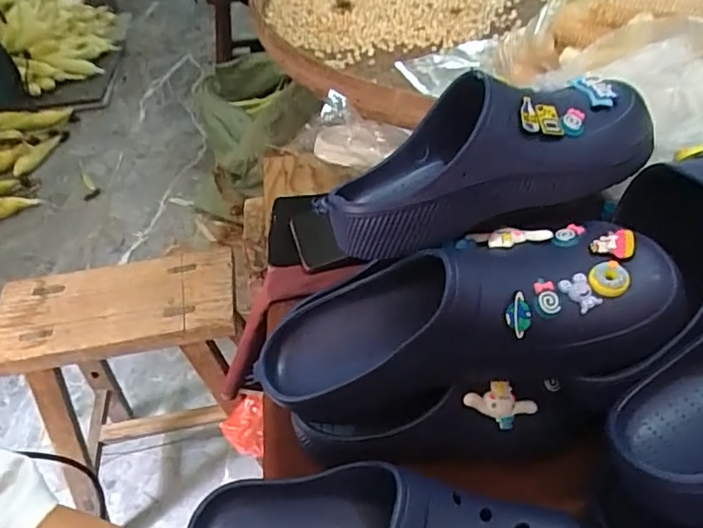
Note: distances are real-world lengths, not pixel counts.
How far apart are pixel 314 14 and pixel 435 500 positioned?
100.1cm

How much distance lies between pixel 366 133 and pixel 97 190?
174.0 centimetres

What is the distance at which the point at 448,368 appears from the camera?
394mm

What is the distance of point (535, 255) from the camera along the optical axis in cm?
39.7

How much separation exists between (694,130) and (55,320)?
0.834 meters

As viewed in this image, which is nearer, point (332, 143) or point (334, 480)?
point (334, 480)

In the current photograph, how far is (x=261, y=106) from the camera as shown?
1831mm

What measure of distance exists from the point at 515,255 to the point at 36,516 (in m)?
0.335

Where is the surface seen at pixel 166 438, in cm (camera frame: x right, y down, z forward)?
(-36.8, 34.7, 112.3)

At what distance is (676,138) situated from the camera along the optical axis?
497mm

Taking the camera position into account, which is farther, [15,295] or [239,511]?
[15,295]

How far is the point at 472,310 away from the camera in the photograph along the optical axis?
35.0cm

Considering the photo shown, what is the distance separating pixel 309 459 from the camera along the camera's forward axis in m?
0.461

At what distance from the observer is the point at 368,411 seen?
438 millimetres

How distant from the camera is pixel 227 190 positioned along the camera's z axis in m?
1.738

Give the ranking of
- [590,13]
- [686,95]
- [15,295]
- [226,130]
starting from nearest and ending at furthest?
[686,95], [590,13], [15,295], [226,130]

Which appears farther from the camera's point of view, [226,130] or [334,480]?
[226,130]

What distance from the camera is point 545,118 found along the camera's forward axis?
393 mm

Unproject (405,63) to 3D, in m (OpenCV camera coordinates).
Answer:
(0.087, -0.323, 0.912)

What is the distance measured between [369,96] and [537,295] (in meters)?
0.441

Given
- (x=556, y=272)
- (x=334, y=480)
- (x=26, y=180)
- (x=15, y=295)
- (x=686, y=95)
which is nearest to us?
(x=556, y=272)

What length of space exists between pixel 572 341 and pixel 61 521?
31.9 cm

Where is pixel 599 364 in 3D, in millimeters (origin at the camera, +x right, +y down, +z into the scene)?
(169, 68, 386)
